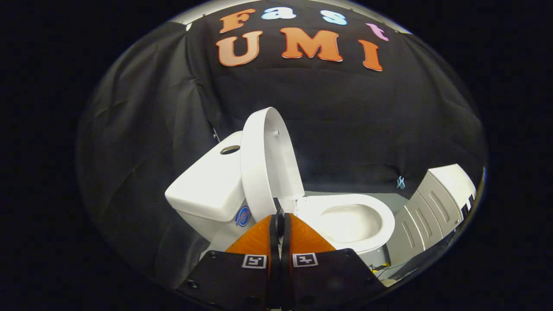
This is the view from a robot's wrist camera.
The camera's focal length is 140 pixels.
Would the surface at (359, 191) be more than 0.5m from the camera in this shot?
[A] Yes
[B] No
[A]

Farther one, the surface at (329, 67) or the tank located at (207, 185)?
[A] the tank located at (207, 185)
[B] the surface at (329, 67)
[B]

If I drew a straight line from the tank located at (207, 185) to the surface at (359, 191), how long would it be?
[A] 2.208m
[B] 1.302m
[B]

Depth reading at the surface at (211, 254)?
[A] 0.061m
[B] 0.013m
[C] 0.028m
[A]

